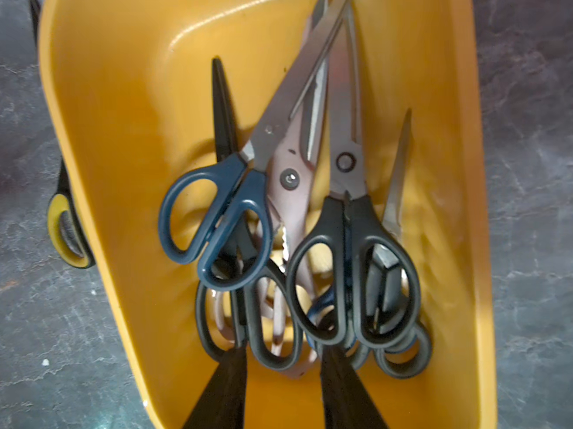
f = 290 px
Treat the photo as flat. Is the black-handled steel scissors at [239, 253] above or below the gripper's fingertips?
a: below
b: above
b
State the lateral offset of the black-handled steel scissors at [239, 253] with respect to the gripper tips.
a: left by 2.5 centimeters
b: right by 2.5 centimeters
a
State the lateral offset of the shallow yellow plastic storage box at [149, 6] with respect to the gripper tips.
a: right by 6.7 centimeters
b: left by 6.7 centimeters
b
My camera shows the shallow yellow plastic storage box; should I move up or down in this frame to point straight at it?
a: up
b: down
a
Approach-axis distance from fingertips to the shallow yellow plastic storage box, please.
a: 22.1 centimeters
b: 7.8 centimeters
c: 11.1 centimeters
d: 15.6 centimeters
c
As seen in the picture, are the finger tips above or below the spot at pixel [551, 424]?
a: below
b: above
b
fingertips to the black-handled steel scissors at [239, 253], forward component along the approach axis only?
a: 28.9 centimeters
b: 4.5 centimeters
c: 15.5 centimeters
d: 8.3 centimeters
d
